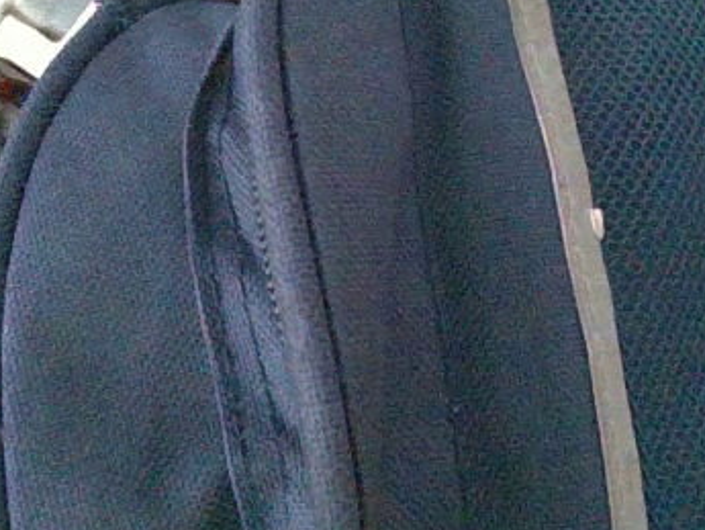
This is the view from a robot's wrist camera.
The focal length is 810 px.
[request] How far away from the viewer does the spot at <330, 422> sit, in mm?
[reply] Approximately 84 mm.
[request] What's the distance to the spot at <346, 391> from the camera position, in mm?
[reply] Approximately 87 mm.
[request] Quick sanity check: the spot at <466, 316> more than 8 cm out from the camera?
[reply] Yes.
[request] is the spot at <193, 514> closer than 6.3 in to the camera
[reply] Yes.
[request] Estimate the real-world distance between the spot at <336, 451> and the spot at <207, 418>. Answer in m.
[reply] Approximately 0.036 m.
